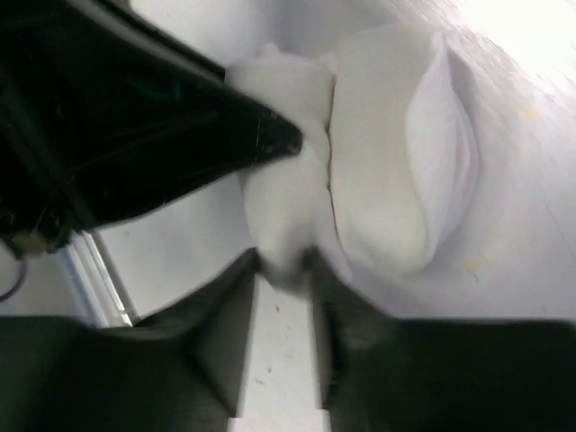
Input: please estimate depth for the plain white fabric sock seen at (405, 157)
(A) 5.6 cm
(B) 3.8 cm
(C) 8.3 cm
(D) 12.1 cm
Output: (D)
Input: Figure out whether the plain white fabric sock seen at (405, 157) lies left or right of the hand.
(A) right
(B) left
Output: (A)
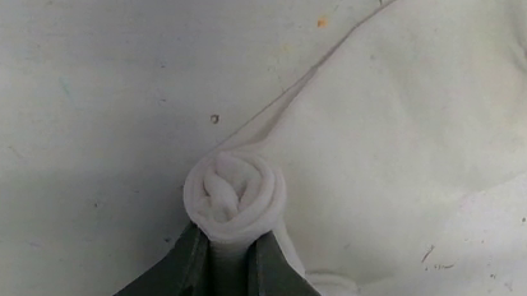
Input: please estimate depth for the plain white fabric sock seen at (451, 92)
(A) 17.6 cm
(B) 24.9 cm
Output: (A)
Input: Figure out whether the plain white fabric sock seen at (451, 92) lies left or right of the hand.
(A) left
(B) right
Output: (B)
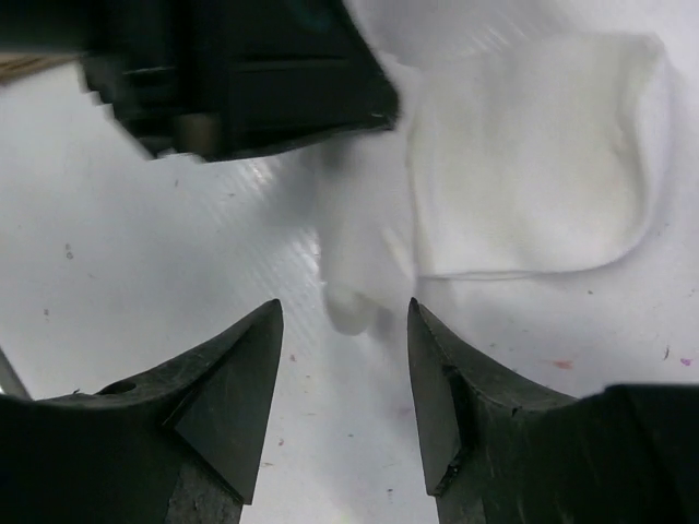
Input: please estimate depth for the plain white fabric sock seen at (540, 147)
(A) 8.2 cm
(B) 16.8 cm
Output: (B)
Input: Figure out whether the plain white fabric sock seen at (540, 147) lies left or right of the hand.
(A) left
(B) right
Output: (B)
